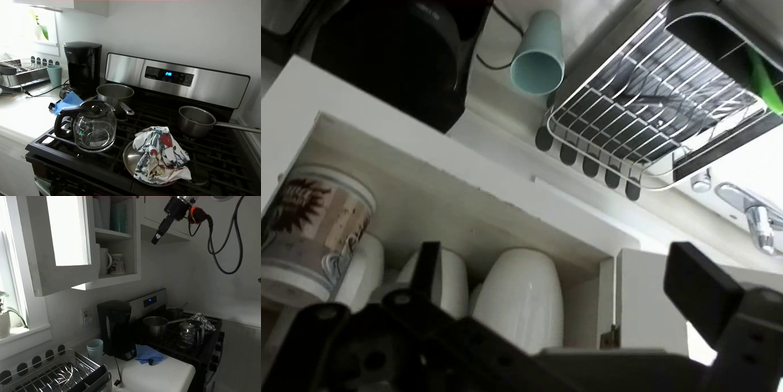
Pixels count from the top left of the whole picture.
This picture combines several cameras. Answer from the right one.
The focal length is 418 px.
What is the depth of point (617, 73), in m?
0.766
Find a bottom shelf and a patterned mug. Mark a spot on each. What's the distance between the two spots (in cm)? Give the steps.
Bottom shelf: pixel (433, 195), depth ≈ 38.3 cm
Patterned mug: pixel (312, 228), depth ≈ 37.1 cm
Difference across the image ≈ 10.9 cm
Depth difference = 38.3 - 37.1 = 1.2 cm
Straight-line distance = √(difference across the image² + depth difference²) = √(10.9² + 1.2²) = 11.0 cm
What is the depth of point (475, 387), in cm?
8.2
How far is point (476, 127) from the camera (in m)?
0.857
